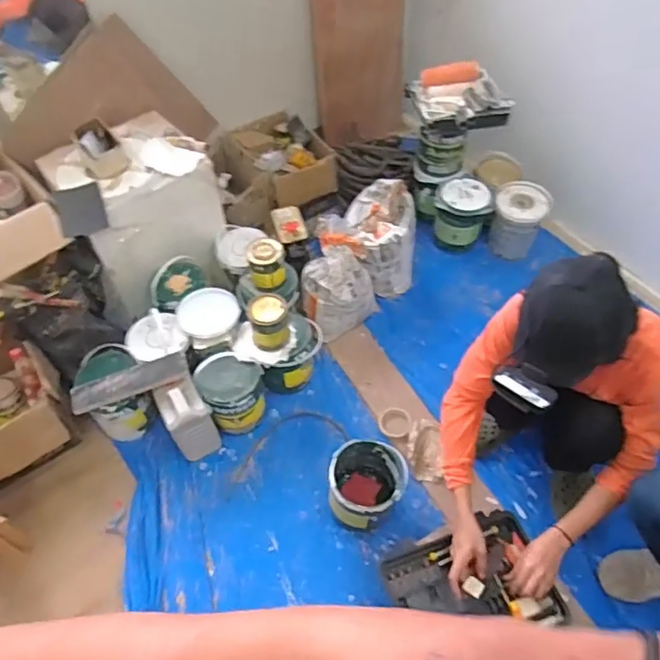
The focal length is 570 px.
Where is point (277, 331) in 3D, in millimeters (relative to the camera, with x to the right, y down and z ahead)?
(-139, 3, 1503)

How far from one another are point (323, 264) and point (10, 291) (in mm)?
836

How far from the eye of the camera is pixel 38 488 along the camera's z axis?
1.58 m

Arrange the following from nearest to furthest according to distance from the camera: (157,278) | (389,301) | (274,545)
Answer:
(274,545) < (157,278) < (389,301)

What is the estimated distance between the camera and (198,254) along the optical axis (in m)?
1.79

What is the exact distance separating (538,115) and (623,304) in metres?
1.57

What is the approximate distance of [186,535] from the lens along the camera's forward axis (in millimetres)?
1491

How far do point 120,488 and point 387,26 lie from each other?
5.967 ft

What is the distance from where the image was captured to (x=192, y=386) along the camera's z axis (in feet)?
4.97

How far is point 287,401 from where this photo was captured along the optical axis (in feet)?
5.57

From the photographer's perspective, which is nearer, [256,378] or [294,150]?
[256,378]

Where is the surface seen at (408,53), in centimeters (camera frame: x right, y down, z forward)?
(32.6, -114.8, 236.8)

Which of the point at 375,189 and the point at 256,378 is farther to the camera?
the point at 375,189

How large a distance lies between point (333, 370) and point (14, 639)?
5.048 ft

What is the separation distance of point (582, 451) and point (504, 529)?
0.954 feet

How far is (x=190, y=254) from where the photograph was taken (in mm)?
1776

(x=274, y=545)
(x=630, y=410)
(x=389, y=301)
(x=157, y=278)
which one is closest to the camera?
(x=630, y=410)

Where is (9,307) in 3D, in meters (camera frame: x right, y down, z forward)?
(-0.826, -0.058, 1.470)

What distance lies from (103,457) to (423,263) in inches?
47.51

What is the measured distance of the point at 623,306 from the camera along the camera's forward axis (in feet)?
3.07

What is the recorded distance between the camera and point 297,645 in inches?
9.85

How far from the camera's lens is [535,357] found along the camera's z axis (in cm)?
97.0

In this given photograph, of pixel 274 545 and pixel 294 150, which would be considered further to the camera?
pixel 294 150
